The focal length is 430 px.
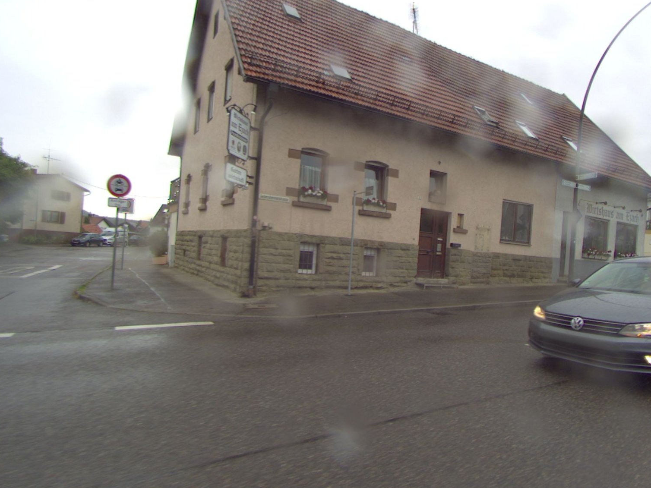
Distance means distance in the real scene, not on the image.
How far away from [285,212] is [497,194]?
8.53 meters

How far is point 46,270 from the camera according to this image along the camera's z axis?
17.3 metres

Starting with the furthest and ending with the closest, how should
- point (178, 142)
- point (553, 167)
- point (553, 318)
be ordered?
point (178, 142), point (553, 167), point (553, 318)

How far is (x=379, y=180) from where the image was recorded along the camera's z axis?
13.3m

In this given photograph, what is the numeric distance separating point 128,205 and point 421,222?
13.1 m

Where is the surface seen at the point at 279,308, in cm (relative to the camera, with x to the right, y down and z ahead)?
(-101, 135, 924)

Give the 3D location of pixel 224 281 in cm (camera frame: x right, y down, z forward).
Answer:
(-278, 100, 1185)

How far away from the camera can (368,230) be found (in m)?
12.8

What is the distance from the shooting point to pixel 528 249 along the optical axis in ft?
54.1

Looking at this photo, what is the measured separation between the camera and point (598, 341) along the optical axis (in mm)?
4645

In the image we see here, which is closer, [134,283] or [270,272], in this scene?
[270,272]

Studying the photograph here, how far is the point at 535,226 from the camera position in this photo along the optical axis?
1667 cm

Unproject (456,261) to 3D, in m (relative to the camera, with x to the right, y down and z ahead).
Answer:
(4.54, 0.58, 14.57)

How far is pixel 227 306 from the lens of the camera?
30.9ft

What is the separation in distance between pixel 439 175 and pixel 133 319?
11.8 meters

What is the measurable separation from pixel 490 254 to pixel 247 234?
918cm

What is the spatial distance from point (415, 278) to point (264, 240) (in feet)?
17.4

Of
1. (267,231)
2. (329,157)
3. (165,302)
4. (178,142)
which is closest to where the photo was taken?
(165,302)

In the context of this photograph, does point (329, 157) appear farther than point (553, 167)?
No

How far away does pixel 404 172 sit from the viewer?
13.4 m

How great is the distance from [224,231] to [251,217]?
156cm

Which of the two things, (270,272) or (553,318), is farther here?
(270,272)

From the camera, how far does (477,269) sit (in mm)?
15074
